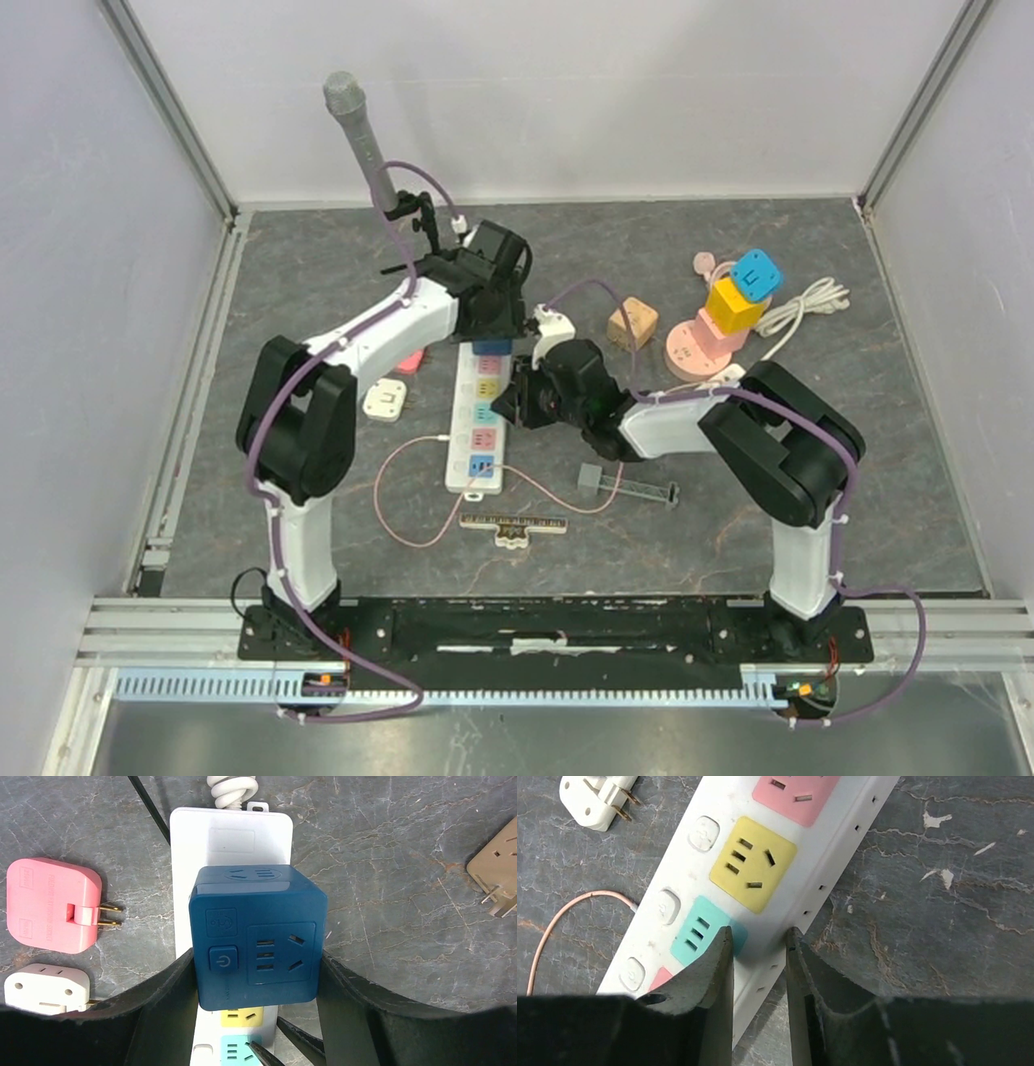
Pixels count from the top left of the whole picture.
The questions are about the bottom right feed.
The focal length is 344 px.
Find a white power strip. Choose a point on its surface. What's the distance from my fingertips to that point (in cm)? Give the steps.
Where the fingertips would meet: pixel (762, 934), depth ≈ 15.0 cm
White power strip: pixel (816, 874), depth ≈ 13.8 cm
Ahead = object depth − fingertip depth = 13.8 − 15.0 = -1.2 cm
Right of the fingertips ≈ 2.2 cm
Down from the fingertips ≈ -2.5 cm
Straight-line distance = √(ahead² + right² + down²) = √((-1.2)² + 2.2² + (-2.5)²) = 3.5 cm
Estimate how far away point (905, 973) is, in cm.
14.5
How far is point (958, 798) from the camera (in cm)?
14.0
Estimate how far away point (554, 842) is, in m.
0.28
